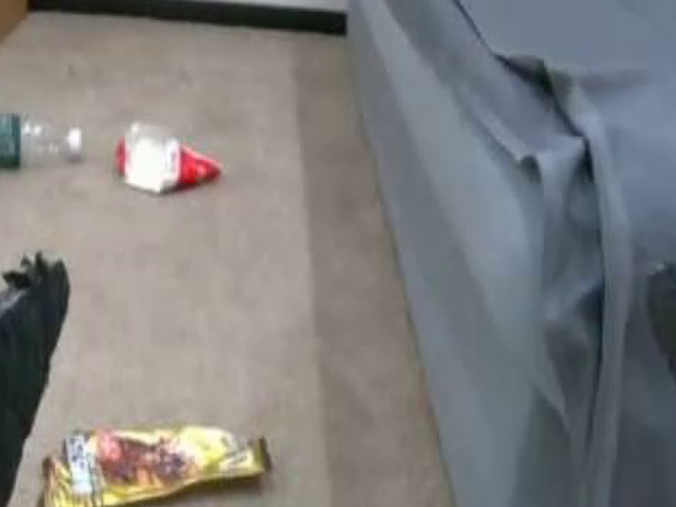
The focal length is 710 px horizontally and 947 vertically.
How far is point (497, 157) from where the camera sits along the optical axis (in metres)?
0.498

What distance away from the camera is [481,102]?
0.548 m

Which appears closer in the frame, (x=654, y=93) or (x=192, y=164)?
(x=654, y=93)

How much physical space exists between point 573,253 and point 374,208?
2.343 ft

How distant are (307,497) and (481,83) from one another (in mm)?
311

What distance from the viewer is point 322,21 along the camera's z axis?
185.2 cm

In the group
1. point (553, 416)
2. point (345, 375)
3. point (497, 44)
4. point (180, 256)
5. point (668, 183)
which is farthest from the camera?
point (180, 256)

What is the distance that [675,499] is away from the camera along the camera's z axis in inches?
16.49

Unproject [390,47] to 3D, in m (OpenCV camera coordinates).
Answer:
(0.067, -0.200, 0.934)

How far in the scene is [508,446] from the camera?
517 mm

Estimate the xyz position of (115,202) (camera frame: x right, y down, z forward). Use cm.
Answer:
(-32.9, -5.6, 103.7)

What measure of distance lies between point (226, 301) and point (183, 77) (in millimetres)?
733

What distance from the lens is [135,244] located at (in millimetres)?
948

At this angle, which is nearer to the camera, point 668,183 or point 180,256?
point 668,183

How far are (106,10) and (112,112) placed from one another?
1.906ft

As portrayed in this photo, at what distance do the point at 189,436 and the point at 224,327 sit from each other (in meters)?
0.181

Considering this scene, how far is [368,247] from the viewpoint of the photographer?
1008 mm

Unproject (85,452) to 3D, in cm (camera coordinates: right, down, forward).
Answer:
(-23.0, 13.6, 62.8)

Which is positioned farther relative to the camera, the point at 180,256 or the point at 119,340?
the point at 180,256

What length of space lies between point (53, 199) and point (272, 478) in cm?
55.9

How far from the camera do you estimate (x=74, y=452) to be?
0.626 m

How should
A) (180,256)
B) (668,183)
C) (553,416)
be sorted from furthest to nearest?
(180,256) > (553,416) > (668,183)

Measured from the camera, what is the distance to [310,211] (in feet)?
3.533
